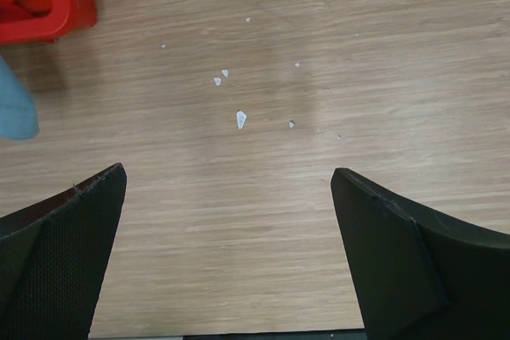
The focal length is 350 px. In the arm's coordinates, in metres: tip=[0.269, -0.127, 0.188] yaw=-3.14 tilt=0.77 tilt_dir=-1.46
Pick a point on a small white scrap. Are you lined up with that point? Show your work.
Small white scrap: pixel (241, 117)
Where the gripper would land if lowered straight down: (252, 129)
Gap right in the picture ≈ -0.010 m
Gap up in the picture ≈ 0.011 m
Picture right, in the arm's axes = (cos(yaw), sin(yaw)) = (cos(-3.14), sin(-3.14)) = (-1.000, -0.002)
Picture up, in the arm's axes = (-sin(yaw), cos(yaw)) = (0.002, -1.000)
Move = gap right · picture right + gap up · picture up = -0.010 · (-1.000, -0.002) + 0.011 · (0.002, -1.000) = (0.010, -0.011) m
Goal = tip + move = (0.269, -0.127) + (0.010, -0.011) = (0.279, -0.138) m
Length of the move = √(0.010² + (-0.011)²) = 0.015 m
Lined up (within 0.02 m)? 0.015 < 0.02, so yes
